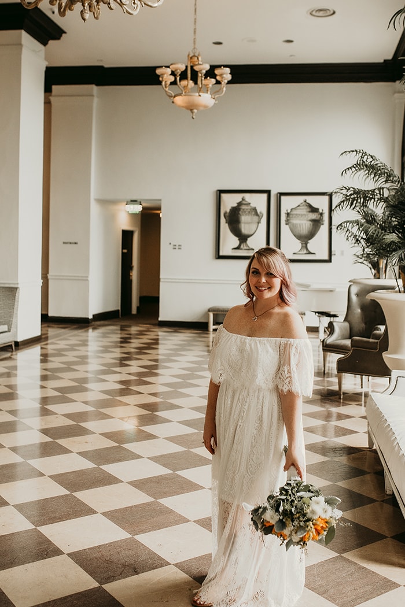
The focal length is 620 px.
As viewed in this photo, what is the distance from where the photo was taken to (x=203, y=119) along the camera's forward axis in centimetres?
1309

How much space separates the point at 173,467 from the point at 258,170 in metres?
9.48

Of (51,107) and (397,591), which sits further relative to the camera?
(51,107)

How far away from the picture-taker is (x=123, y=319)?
578 inches

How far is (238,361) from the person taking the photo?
253cm

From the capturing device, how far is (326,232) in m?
12.7

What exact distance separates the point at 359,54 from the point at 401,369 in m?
8.44

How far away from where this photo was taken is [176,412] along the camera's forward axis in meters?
6.05

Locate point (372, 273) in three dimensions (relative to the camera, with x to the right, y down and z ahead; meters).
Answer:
(3.20, -0.57, 11.65)

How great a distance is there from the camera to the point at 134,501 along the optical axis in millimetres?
3785

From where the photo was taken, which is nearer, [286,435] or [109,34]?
[286,435]

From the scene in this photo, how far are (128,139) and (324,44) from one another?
14.7 ft

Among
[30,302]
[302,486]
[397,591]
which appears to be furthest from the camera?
[30,302]

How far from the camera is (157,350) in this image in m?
10.0

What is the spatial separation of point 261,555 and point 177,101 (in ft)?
24.0

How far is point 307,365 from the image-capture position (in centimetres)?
244

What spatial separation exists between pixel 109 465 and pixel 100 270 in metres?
9.87

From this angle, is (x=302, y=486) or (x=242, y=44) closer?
(x=302, y=486)

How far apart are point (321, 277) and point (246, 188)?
7.98ft

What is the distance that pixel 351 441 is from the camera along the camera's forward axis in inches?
205

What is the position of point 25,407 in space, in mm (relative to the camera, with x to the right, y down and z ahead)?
(-1741, 1019, 6059)

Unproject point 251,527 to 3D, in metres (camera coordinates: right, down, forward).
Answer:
(0.20, 0.91, 2.50)

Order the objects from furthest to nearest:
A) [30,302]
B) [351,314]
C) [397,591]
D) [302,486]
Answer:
[30,302] → [351,314] → [397,591] → [302,486]
